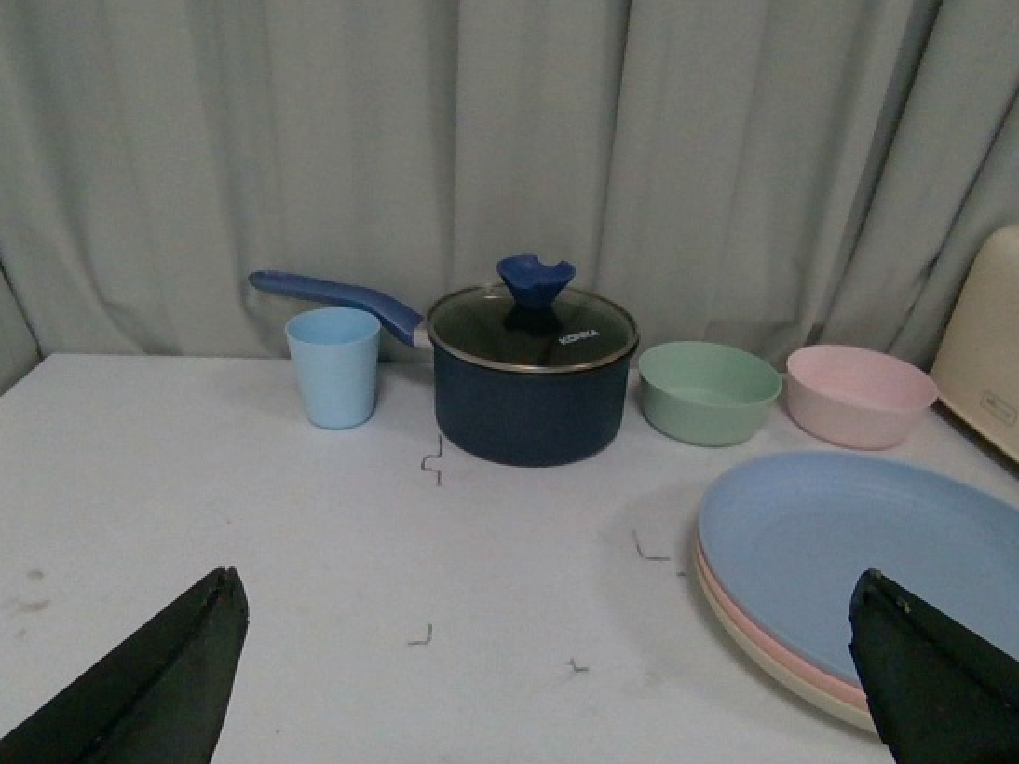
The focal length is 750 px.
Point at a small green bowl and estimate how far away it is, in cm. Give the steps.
Position in the image: (699, 407)
Edges: (641, 394), (777, 394)
Apparent span = 777 - 641 = 136 px
Actual span ~ 11.0 cm
Distance from the camera = focal length * actual span / apparent span = 750 * 11.0 / 136 = 60.7 cm
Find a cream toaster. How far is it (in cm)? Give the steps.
Position in the image: (997, 366)
Edges: (996, 231), (996, 446)
Apparent span = 446 - 231 = 215 px
Actual span ~ 17.9 cm
Distance from the camera = focal length * actual span / apparent span = 750 * 17.9 / 215 = 62.4 cm
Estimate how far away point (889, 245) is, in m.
0.637
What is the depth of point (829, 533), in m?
0.502
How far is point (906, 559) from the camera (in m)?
0.482
